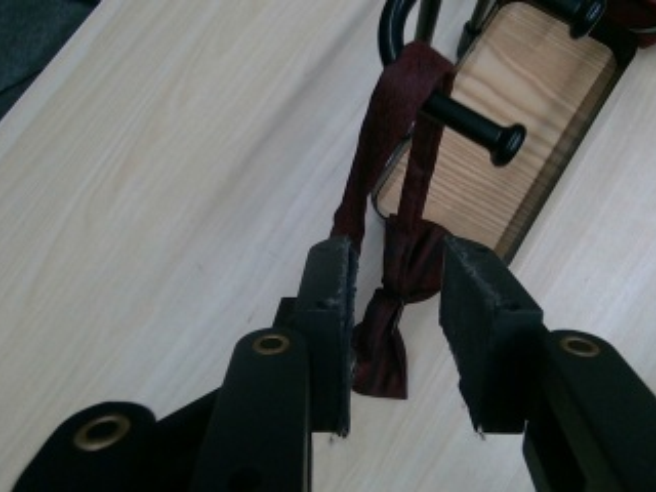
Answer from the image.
> Find the depth of the surface at column 329, row 394. In millimeters, please.
80 mm
> Judge whether the surface at column 365, row 329 lies more than 400 mm away from the camera. (Y/N)
N
> Give the depth of the surface at column 29, row 257 relative to the camera. In millimeters, please.
342 mm
> How far away does the surface at column 609, row 337 sit from the point where this was shot in millimeters?
280 mm
> I want to know how far the surface at column 411, row 367 is from the camera. In millimeters, please.
293 mm
